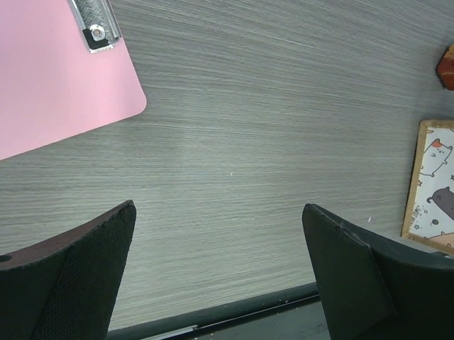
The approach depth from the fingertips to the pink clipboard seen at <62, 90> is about 4.6 in.
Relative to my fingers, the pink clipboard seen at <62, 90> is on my left.
